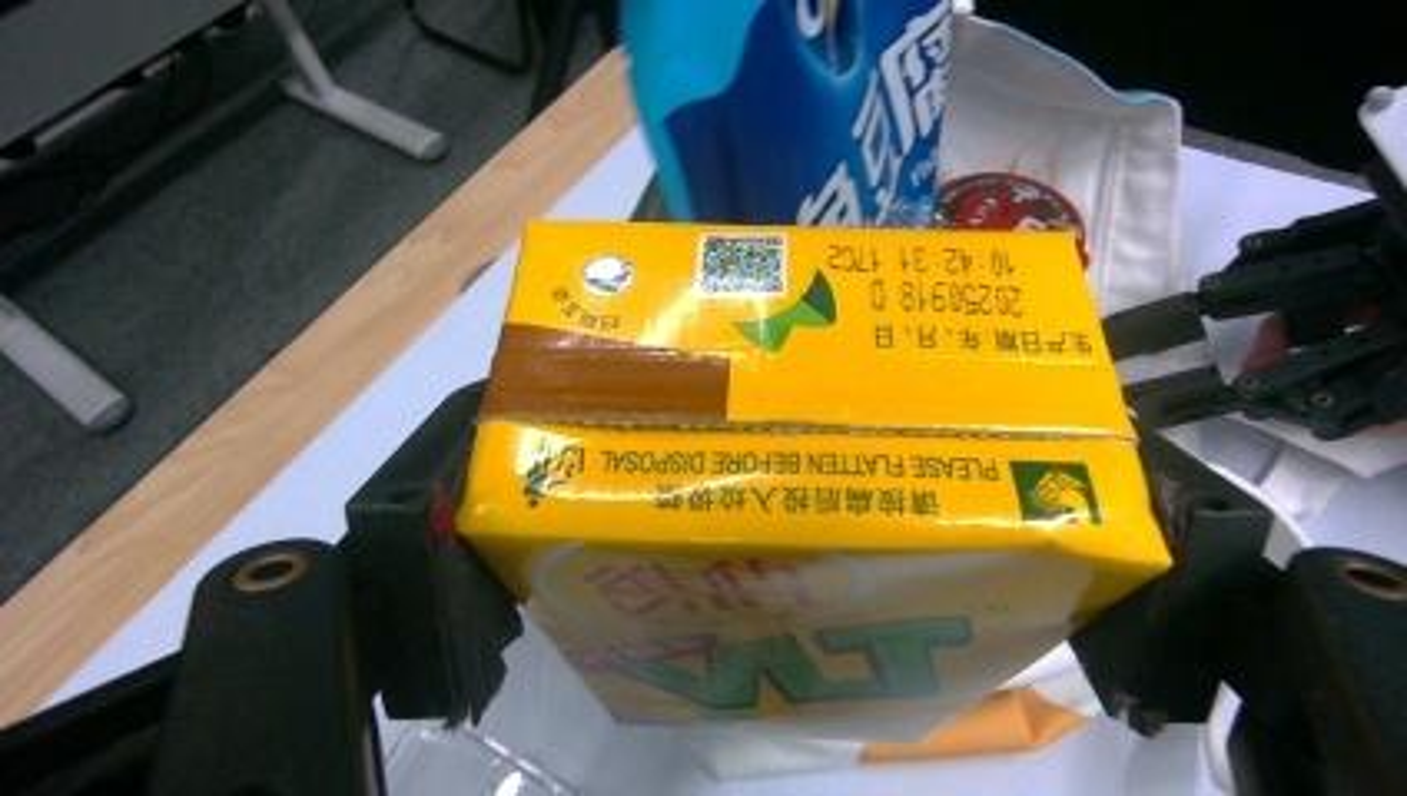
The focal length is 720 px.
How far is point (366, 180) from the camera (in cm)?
144.8
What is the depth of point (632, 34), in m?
0.122
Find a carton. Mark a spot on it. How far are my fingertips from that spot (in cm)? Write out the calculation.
Where the fingertips would meet: at (768, 411), depth ≈ 11.2 cm
Carton: at (804, 512), depth ≈ 6.6 cm
Forward = object depth - fingertip depth = 6.6 - 11.2 = -4.6 cm
Right of the fingertips ≈ -0.1 cm
Down from the fingertips ≈ 0.8 cm
Straight-line distance = √(forward² + right² + down²) = √((-4.6)² + (-0.1)² + 0.8²) = 4.7 cm
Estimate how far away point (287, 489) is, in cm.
33.8
